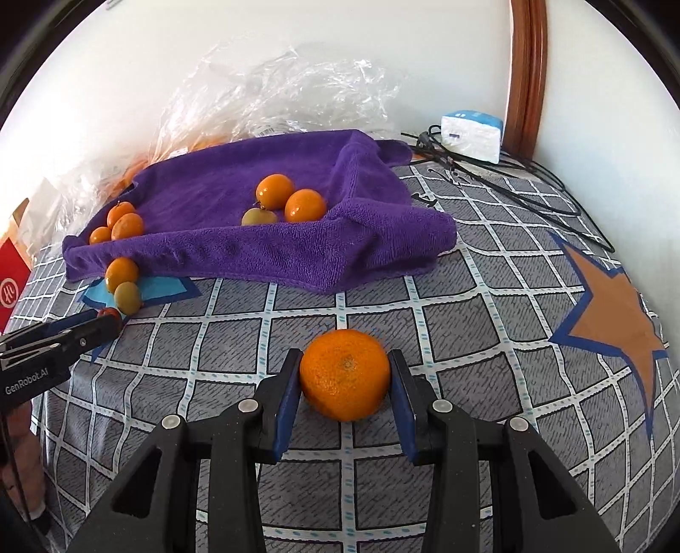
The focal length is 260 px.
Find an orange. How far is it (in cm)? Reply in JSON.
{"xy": [343, 365], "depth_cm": 9.7}
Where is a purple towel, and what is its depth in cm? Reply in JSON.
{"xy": [192, 200], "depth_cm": 25.0}
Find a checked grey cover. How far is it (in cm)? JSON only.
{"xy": [473, 325], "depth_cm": 12.9}
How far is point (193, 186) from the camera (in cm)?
27.6
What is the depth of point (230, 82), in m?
0.303
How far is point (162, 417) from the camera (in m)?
0.104
